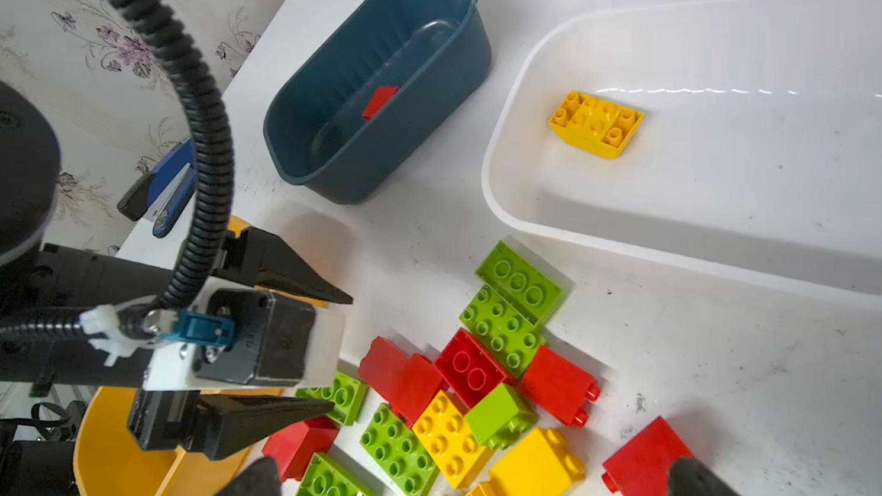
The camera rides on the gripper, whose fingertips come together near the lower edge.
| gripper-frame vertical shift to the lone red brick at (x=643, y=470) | 3.5 inches down |
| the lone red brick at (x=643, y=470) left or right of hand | right |
